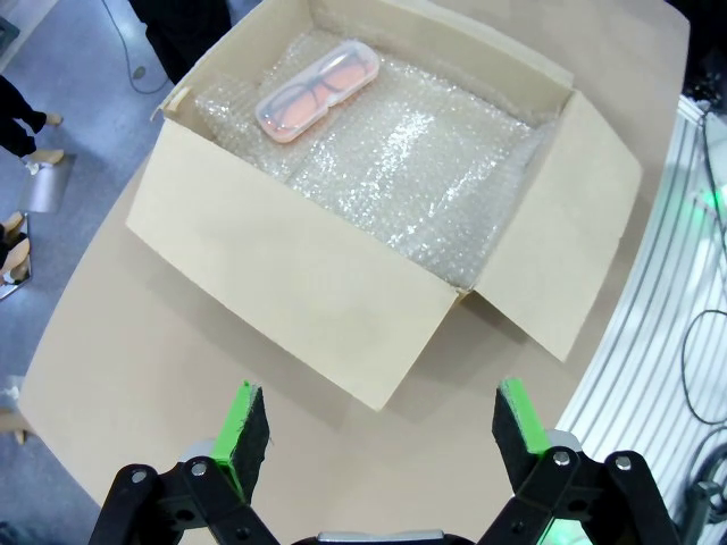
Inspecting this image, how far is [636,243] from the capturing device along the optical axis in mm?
427

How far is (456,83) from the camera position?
45.6 centimetres

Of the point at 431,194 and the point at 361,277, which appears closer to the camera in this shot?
the point at 361,277

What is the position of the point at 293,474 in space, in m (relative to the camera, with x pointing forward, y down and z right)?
(0.401, 0.208, -0.074)

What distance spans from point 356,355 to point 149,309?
0.27 m

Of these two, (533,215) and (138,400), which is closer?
(533,215)

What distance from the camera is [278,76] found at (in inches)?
19.06

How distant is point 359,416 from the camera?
0.41 meters

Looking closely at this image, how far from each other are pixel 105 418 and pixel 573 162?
1.961 feet

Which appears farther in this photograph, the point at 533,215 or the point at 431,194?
the point at 431,194

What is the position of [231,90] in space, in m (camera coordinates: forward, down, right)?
(0.435, -0.223, -0.156)

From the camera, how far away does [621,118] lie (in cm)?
45.9

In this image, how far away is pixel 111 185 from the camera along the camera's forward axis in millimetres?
1527

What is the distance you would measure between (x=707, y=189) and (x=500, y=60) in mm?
542

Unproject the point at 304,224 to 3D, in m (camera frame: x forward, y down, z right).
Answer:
(0.350, -0.047, -0.050)

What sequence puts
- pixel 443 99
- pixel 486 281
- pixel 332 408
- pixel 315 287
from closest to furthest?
1. pixel 486 281
2. pixel 315 287
3. pixel 332 408
4. pixel 443 99

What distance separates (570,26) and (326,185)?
46.3cm

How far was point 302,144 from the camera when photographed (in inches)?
18.17

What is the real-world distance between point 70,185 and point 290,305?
182.4cm

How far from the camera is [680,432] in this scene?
49.7cm

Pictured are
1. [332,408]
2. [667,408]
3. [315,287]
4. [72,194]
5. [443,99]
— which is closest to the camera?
[315,287]

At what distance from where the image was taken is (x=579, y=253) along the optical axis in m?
0.35

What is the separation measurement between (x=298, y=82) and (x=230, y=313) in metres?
0.28
